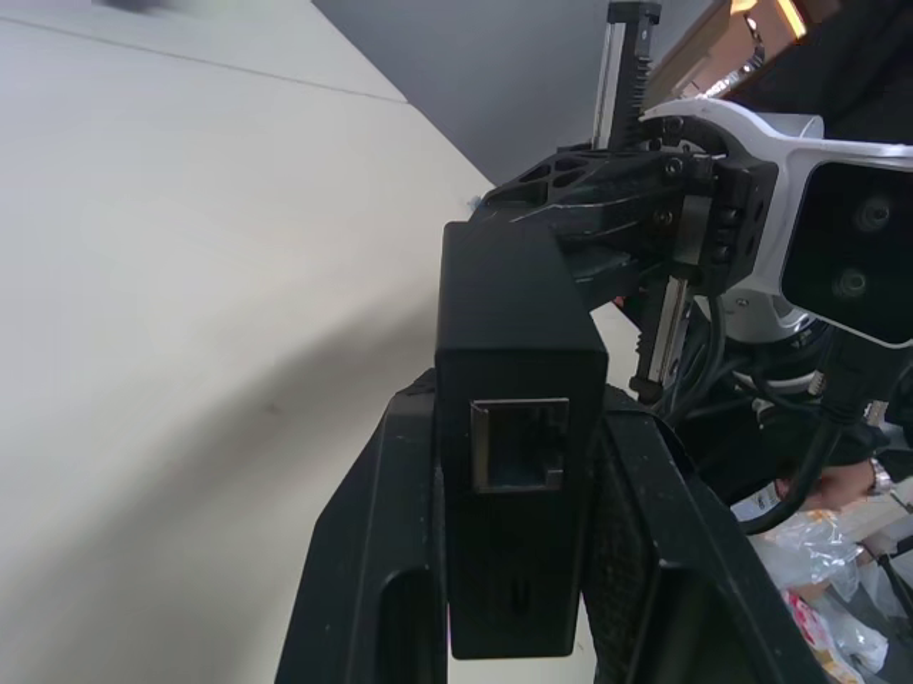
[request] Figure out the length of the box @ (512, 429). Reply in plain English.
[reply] The maximum extent of the box @ (512, 429) is roughly 70 millimetres.
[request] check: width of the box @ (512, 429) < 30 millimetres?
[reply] Yes
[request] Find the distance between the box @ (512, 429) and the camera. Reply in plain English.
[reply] The range from the camera to the box @ (512, 429) is 70 millimetres.
